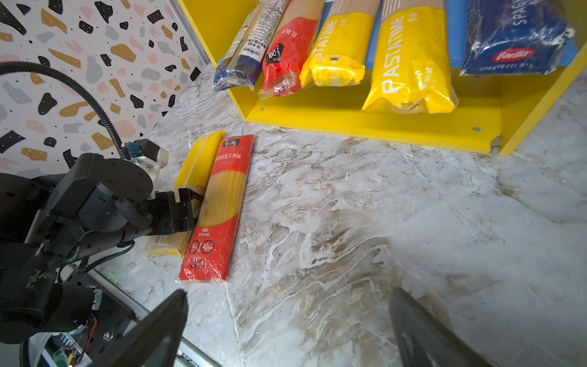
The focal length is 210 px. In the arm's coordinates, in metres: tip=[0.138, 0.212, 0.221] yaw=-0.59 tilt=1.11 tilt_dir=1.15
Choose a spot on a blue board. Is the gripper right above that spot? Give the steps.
Blue board: at (459, 13)
Going straight down, the gripper lands at: (338, 323)
Gap right in the picture ≈ 0.217 m
Gap up in the picture ≈ 0.307 m
Picture right, in the arm's axes = (cos(yaw), sin(yaw)) = (cos(-0.59), sin(-0.59)) = (0.831, -0.556)
Picture up, in the arm's axes = (-sin(yaw), cos(yaw)) = (0.556, 0.831)
Move = gap right · picture right + gap up · picture up = 0.217 · (0.831, -0.556) + 0.307 · (0.556, 0.831) = (0.351, 0.134) m
New position = tip + move = (0.138, 0.212) + (0.351, 0.134) = (0.489, 0.346) m
Distance to move = √(0.351² + 0.134²) = 0.376 m
Lined up (within 0.02 m)? 0.376 ≥ 0.02, so no
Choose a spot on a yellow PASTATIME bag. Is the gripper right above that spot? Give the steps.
Yellow PASTATIME bag: at (335, 63)
Going straight down, the gripper lands at: (338, 323)
Gap right in the picture ≈ 0.049 m
Gap up in the picture ≈ 0.239 m
Picture right, in the arm's axes = (cos(yaw), sin(yaw)) = (cos(-0.59), sin(-0.59)) = (0.831, -0.556)
Picture up, in the arm's axes = (-sin(yaw), cos(yaw)) = (0.556, 0.831)
Move = gap right · picture right + gap up · picture up = 0.049 · (0.831, -0.556) + 0.239 · (0.556, 0.831) = (0.174, 0.171) m
New position = tip + move = (0.138, 0.212) + (0.174, 0.171) = (0.312, 0.383) m
Distance to move = √(0.174² + 0.171²) = 0.244 m
Lined up (within 0.02 m)? 0.244 ≥ 0.02, so no
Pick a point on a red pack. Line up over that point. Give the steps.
Red pack: at (204, 265)
Going straight down, the gripper lands at: (338, 323)
Gap right in the picture ≈ -0.190 m
Gap up in the picture ≈ 0.072 m
Picture right, in the arm's axes = (cos(yaw), sin(yaw)) = (cos(-0.59), sin(-0.59)) = (0.831, -0.556)
Picture up, in the arm's axes = (-sin(yaw), cos(yaw)) = (0.556, 0.831)
Move = gap right · picture right + gap up · picture up = -0.190 · (0.831, -0.556) + 0.072 · (0.556, 0.831) = (-0.118, 0.165) m
New position = tip + move = (0.138, 0.212) + (-0.118, 0.165) = (0.020, 0.377) m
Distance to move = √((-0.118)² + 0.165²) = 0.203 m
Lined up already (within 0.02 m)? 0.203 ≥ 0.02, so no
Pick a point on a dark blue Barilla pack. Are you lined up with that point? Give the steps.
Dark blue Barilla pack: at (518, 32)
Going straight down, the gripper lands at: (338, 323)
Gap right in the picture ≈ 0.202 m
Gap up in the picture ≈ 0.188 m
Picture right, in the arm's axes = (cos(yaw), sin(yaw)) = (cos(-0.59), sin(-0.59)) = (0.831, -0.556)
Picture up, in the arm's axes = (-sin(yaw), cos(yaw)) = (0.556, 0.831)
Move = gap right · picture right + gap up · picture up = 0.202 · (0.831, -0.556) + 0.188 · (0.556, 0.831) = (0.272, 0.044) m
New position = tip + move = (0.138, 0.212) + (0.272, 0.044) = (0.410, 0.256) m
Distance to move = √(0.272² + 0.044²) = 0.276 m
Lined up (within 0.02 m)? 0.276 ≥ 0.02, so no
